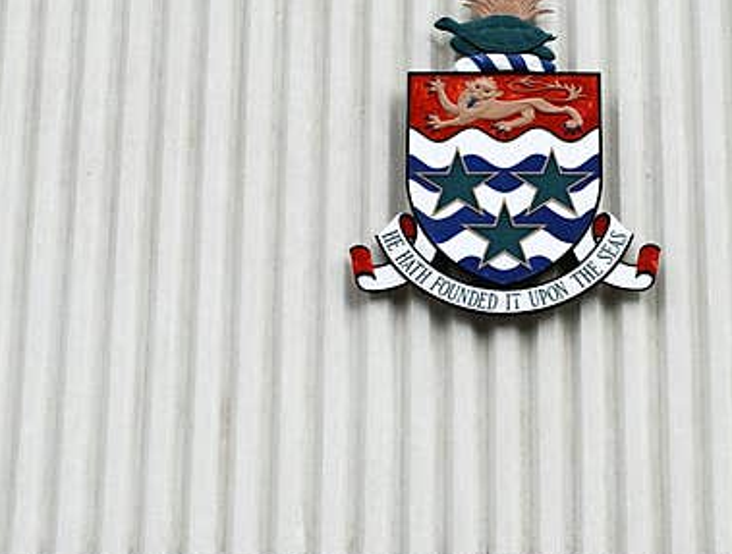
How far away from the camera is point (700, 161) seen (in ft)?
32.2

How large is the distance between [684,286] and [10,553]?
281 cm

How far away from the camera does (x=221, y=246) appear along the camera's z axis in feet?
32.1

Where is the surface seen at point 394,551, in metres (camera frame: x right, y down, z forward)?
(0.11, 1.05, 9.34)

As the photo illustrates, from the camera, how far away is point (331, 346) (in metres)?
9.63

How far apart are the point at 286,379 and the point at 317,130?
1069 millimetres

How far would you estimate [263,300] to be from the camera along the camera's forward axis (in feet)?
31.9

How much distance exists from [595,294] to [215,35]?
6.28 ft

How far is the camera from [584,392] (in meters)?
9.51

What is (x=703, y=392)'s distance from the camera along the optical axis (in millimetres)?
9492

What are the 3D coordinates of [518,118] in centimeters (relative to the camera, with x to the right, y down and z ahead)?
(61, -64, 985)

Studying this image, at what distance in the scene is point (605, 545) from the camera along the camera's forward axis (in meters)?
9.29

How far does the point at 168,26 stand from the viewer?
33.3 feet

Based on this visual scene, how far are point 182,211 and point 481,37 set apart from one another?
55.2 inches

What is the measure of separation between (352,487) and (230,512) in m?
0.47

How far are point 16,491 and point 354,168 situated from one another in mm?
1847

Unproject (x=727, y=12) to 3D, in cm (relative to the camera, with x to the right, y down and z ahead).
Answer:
(149, -109, 1005)

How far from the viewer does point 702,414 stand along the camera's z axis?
9468 millimetres
